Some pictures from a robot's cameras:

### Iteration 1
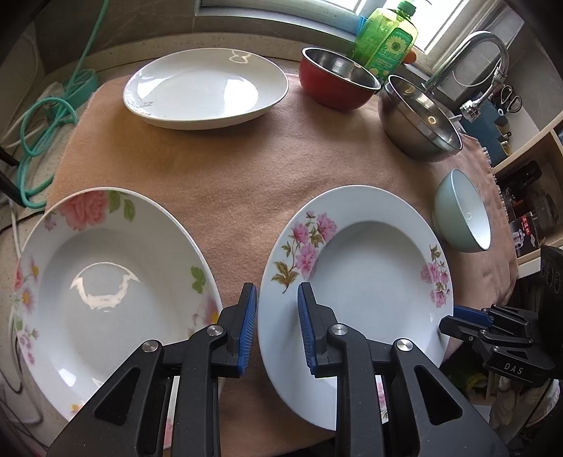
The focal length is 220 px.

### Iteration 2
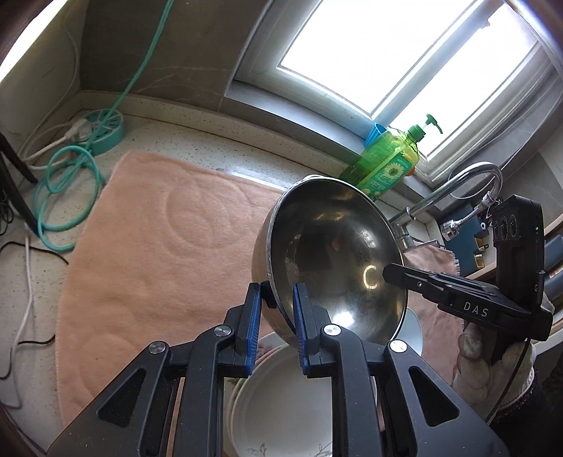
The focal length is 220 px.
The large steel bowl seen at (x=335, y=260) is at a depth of 7 in.
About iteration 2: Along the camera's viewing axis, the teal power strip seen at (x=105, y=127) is 10 in out.
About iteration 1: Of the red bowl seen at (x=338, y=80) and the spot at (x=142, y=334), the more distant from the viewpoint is the red bowl seen at (x=338, y=80).
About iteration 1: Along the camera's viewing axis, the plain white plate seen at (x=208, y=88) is 8 in out.
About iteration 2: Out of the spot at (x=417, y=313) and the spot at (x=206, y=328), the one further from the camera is the spot at (x=417, y=313).
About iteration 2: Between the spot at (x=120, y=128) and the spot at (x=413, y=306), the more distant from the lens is the spot at (x=413, y=306).
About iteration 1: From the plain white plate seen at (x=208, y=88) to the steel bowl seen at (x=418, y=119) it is 10 in.
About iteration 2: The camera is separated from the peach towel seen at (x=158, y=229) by 9 in.
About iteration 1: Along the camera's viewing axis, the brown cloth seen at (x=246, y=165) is 7 in out.
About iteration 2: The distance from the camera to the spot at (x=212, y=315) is 9 in.
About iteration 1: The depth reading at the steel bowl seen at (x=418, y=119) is 7 in.
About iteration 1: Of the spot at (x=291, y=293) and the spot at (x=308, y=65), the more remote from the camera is the spot at (x=308, y=65).
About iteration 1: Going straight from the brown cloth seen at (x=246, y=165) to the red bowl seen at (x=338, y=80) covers 6 in.
